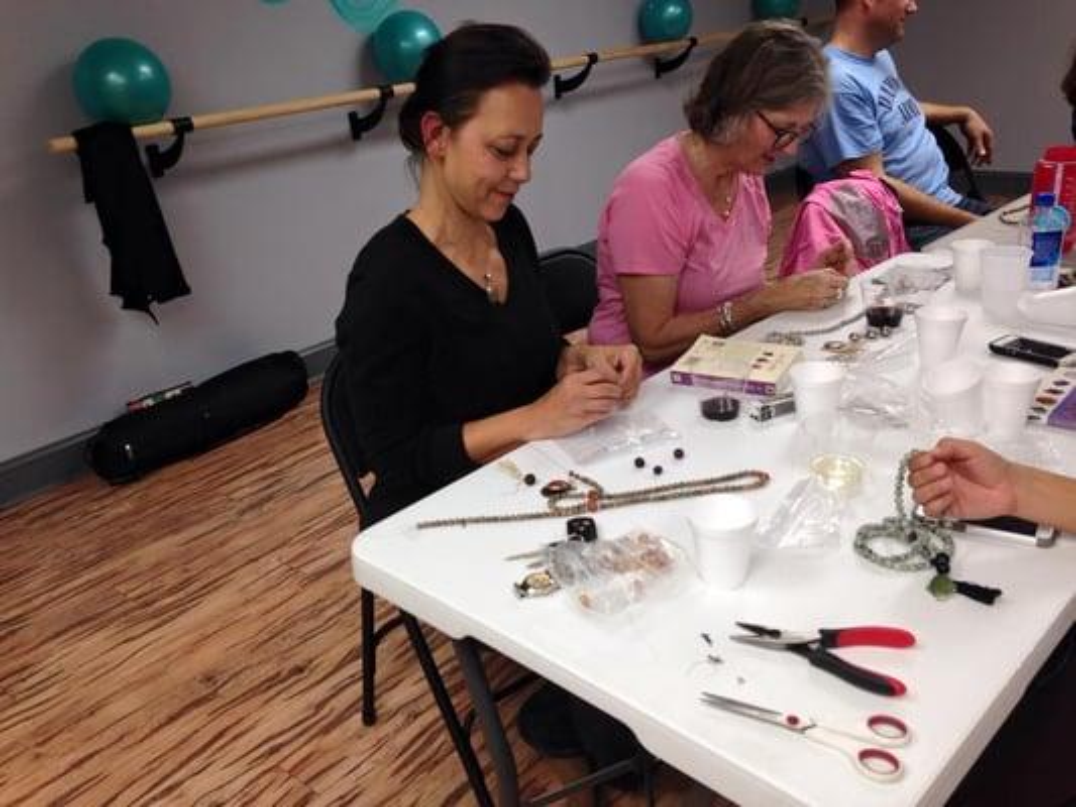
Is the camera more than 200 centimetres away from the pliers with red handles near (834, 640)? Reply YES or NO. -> NO
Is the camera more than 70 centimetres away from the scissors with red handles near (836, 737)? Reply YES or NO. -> YES
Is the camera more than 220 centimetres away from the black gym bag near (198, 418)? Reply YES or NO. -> YES
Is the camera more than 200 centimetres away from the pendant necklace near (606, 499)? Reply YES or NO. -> NO
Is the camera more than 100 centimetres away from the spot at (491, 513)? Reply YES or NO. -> YES
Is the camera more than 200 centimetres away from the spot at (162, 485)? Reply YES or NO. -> YES
